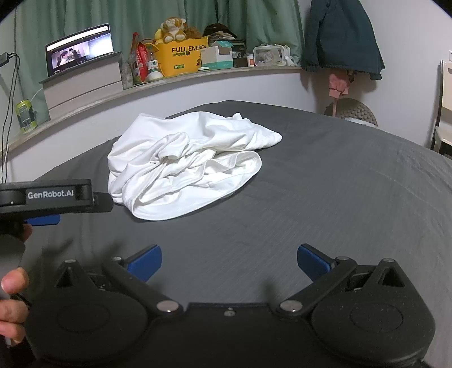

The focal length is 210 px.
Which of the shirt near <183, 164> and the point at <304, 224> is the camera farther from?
The shirt near <183, 164>
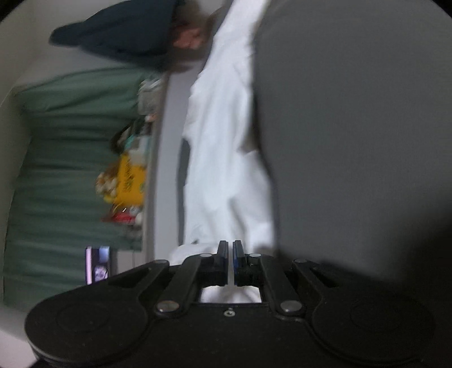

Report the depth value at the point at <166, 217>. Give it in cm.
91.9cm
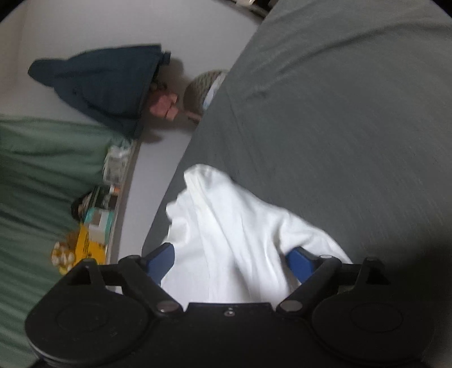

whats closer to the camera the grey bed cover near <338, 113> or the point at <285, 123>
The grey bed cover near <338, 113>
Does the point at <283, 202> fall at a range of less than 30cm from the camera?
Yep
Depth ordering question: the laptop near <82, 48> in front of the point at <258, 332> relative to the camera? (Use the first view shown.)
Nope
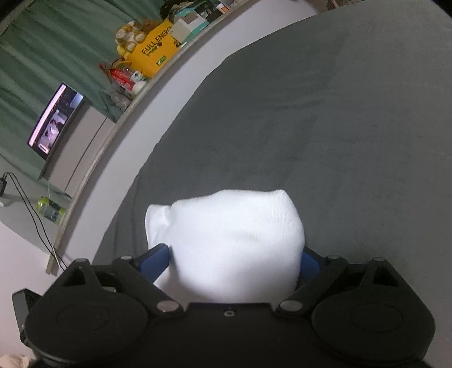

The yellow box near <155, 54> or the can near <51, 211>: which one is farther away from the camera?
The yellow box
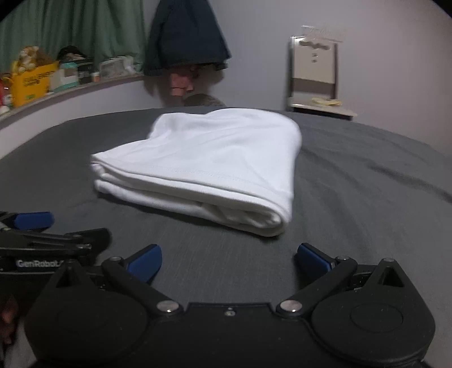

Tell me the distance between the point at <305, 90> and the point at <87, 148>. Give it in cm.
160.2cm
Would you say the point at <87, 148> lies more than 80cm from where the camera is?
Nope
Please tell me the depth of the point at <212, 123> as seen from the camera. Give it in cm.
23.7cm
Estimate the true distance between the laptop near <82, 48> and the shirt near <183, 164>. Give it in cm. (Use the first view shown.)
81.2cm
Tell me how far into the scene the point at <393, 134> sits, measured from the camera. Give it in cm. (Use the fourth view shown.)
13.0cm
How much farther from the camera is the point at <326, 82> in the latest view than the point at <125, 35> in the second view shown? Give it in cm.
47.5cm
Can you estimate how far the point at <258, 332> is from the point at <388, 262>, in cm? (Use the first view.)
7.1cm
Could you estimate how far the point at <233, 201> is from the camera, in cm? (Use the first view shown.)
31.0cm
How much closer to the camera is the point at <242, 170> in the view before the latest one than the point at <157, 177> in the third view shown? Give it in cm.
96.2cm
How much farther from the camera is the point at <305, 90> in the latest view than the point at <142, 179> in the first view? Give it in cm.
113.8cm
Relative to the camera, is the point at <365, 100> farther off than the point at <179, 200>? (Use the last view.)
Yep
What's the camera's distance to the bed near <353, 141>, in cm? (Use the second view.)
9.2cm
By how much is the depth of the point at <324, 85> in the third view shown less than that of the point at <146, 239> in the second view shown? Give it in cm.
71.0cm
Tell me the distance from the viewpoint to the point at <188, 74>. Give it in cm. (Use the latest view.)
134.7cm
